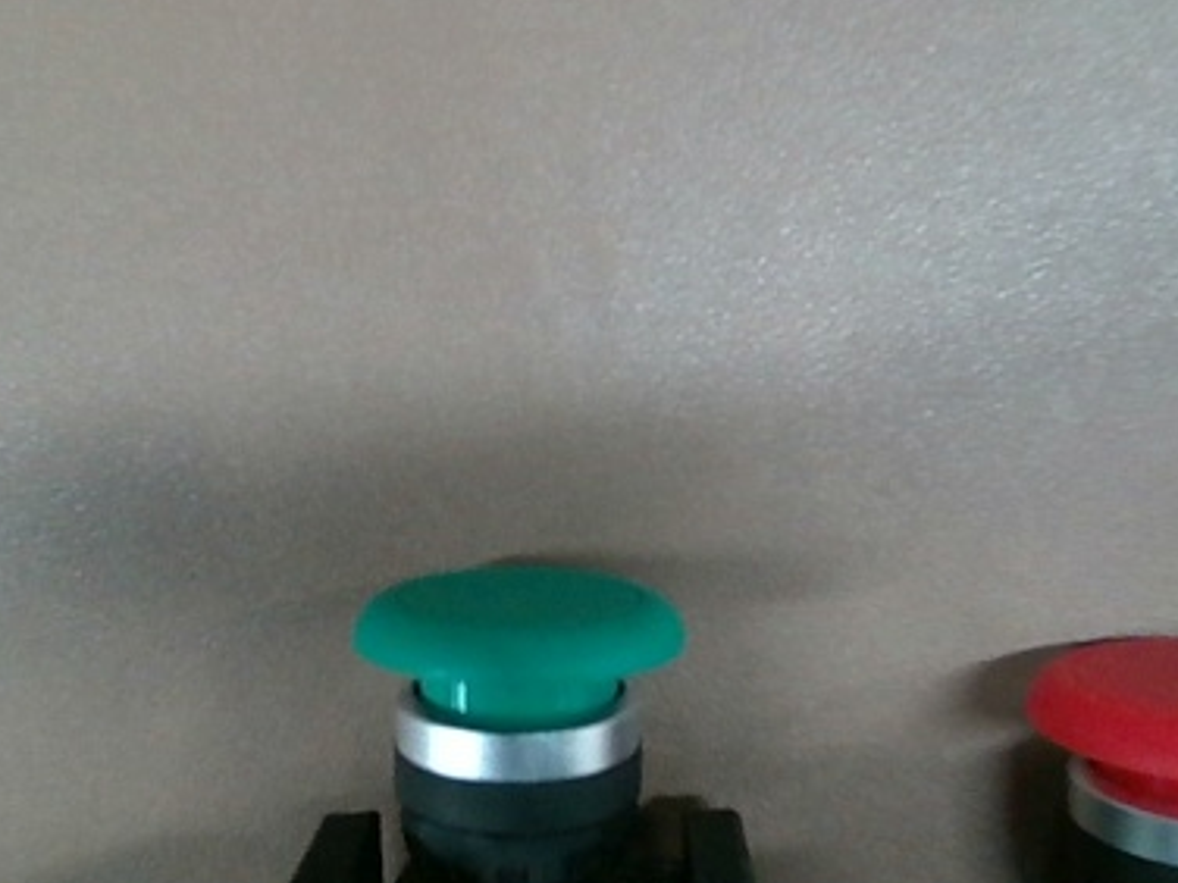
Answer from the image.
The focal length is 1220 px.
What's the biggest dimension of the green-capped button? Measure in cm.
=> 4
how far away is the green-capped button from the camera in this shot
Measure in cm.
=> 13
